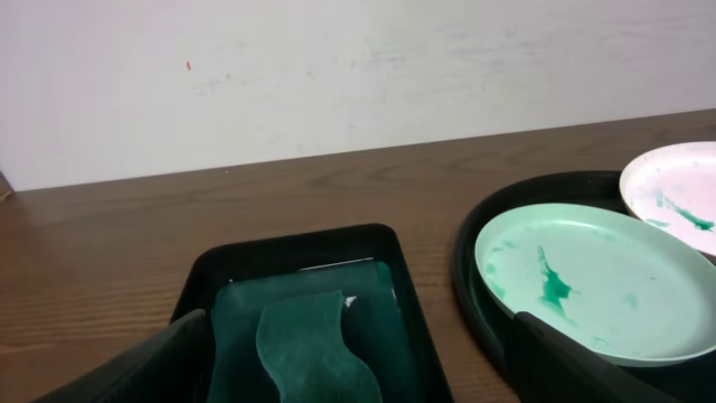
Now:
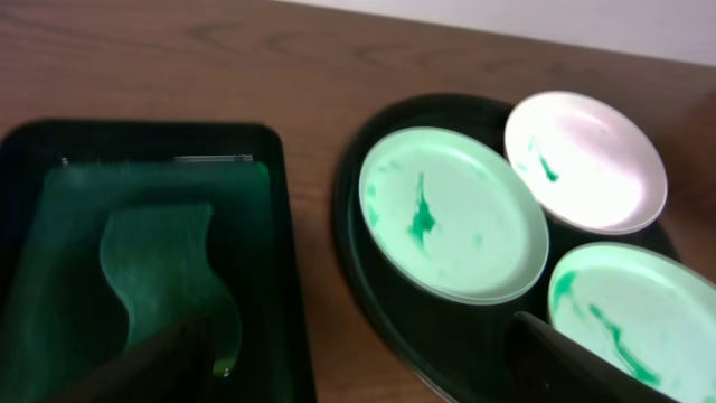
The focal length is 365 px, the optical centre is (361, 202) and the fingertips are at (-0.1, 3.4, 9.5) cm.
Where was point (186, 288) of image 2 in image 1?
[326, 360]
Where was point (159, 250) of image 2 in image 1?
[302, 331]
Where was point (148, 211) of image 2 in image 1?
[291, 299]
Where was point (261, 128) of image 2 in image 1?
[376, 225]
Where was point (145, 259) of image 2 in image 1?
[292, 340]
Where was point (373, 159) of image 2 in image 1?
[484, 241]
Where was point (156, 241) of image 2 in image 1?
[299, 323]
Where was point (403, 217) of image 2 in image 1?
[532, 289]
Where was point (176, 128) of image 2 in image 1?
[310, 238]
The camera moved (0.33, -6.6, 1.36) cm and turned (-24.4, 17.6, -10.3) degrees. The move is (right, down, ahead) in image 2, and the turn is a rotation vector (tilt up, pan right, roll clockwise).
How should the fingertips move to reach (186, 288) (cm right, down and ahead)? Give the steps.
In image 1: (326, 360)
Lens distortion: small
With the camera's turn undone = (326, 360) rotated by (24.4, -17.6, 10.3) degrees = (198, 182)
Disparity in y = 182 - 288 = -106 px
Pixels from centre = 182 - 202 = -20 px
Depth = (focal length * move down - pixels from centre * move ahead) / disparity = (365 * (-6.6) - (-20) * 1.36) / (-106) = (-2409 - (-27.2)) / (-106) = -2381.8 / (-106) = 22.5 cm
Right of the camera = (x - centre x) * depth / focal length = (186 - 361) * 22.5 / 365 = -10.8 cm
Down from the camera = (y - centre y) * depth / focal length = (288 - 202) * 22.5 / 365 = 5.3 cm
From the fingertips = (right, down, depth) - fingertips = (-10.8, 5.3, 22.5) - (-0.1, 3.4, 9.5) = (-10.7, 1.9, 13.0) cm
Would the fingertips close on that exact spot? no
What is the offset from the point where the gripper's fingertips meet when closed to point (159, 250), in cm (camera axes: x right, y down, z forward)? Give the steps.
In image 1: (302, 331)
Lens distortion: small
With the camera's turn undone = (302, 331) rotated by (24.4, -17.6, 10.3) degrees = (172, 151)
Disparity in y = 151 - 250 = -99 px
Pixels from centre = 151 - 202 = -51 px
Depth = (focal length * move down - pixels from centre * move ahead) / disparity = (365 * (-6.6) - (-51) * 1.36) / (-99) = (-2409 - (-69.36)) / (-99) = -2339.64 / (-99) = 23.6 cm
Right of the camera = (x - centre x) * depth / focal length = (159 - 361) * 23.6 / 365 = -13.1 cm
Down from the camera = (y - centre y) * depth / focal length = (250 - 202) * 23.6 / 365 = 3.1 cm
From the fingertips = (right, down, depth) - fingertips = (-13.1, 3.1, 23.6) - (-0.1, 3.4, 9.5) = (-13.0, -0.3, 14.1) cm
Would the fingertips close on that exact spot? no
